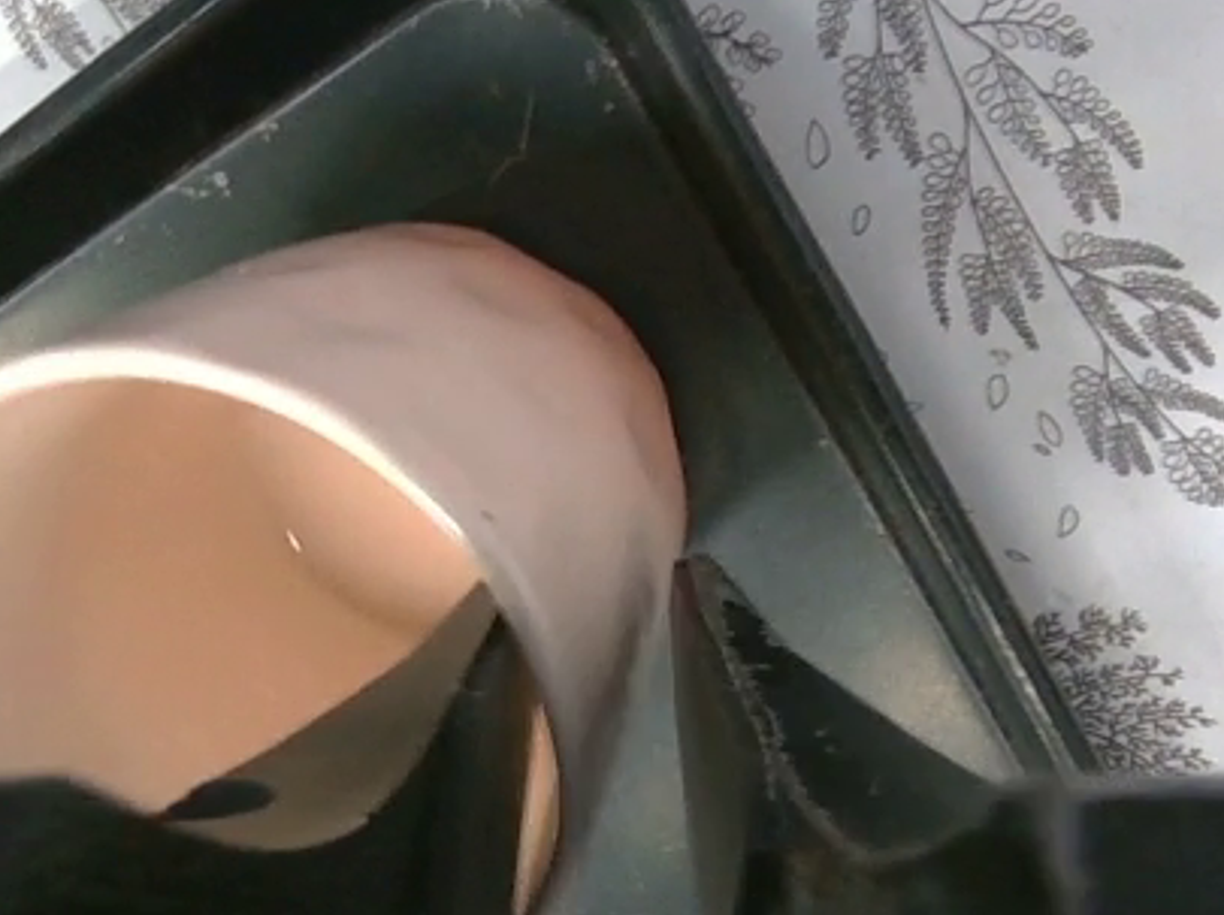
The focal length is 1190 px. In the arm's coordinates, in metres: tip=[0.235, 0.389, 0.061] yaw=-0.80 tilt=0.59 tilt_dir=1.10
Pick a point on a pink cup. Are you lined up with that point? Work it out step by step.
Pink cup: at (210, 566)
Going straight down, the gripper lands at: (656, 479)
Gap right in the picture ≈ -0.067 m
Gap up in the picture ≈ -0.014 m
Picture right, in the arm's axes = (cos(yaw), sin(yaw)) = (cos(-0.80), sin(-0.80)) = (0.697, -0.717)
Picture up, in the arm's axes = (-sin(yaw), cos(yaw)) = (0.717, 0.697)
Move = gap right × picture right + gap up × picture up = -0.067 × (0.697, -0.717) + (-0.014) × (0.717, 0.697) = (-0.057, 0.038) m
New position = tip + move = (0.235, 0.389) + (-0.057, 0.038) = (0.178, 0.427) m
Distance to move = √((-0.057)² + 0.038²) = 0.069 m
Lined up (within 0.02 m)? 0.069 ≥ 0.02, so no
